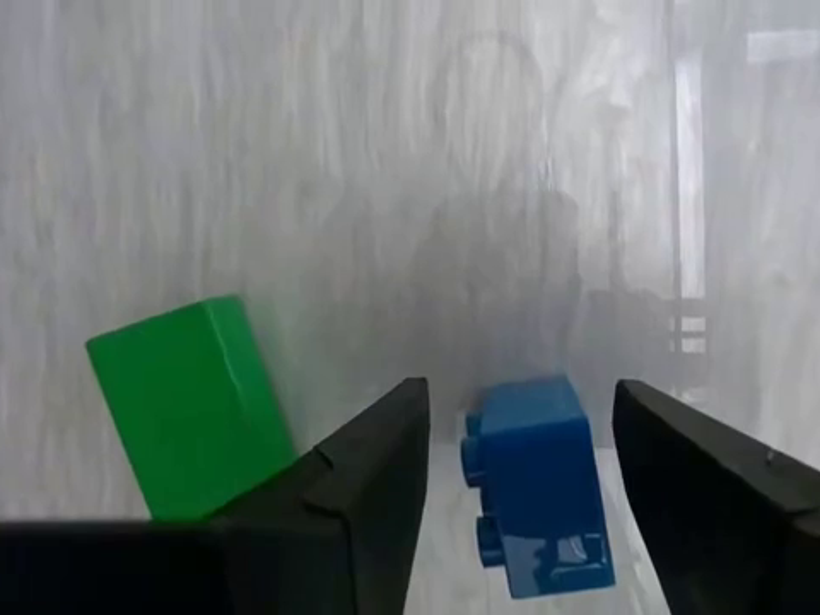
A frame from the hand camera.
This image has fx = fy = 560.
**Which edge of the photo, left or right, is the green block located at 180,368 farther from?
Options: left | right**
right

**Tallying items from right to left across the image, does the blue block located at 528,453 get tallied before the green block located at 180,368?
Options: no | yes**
yes

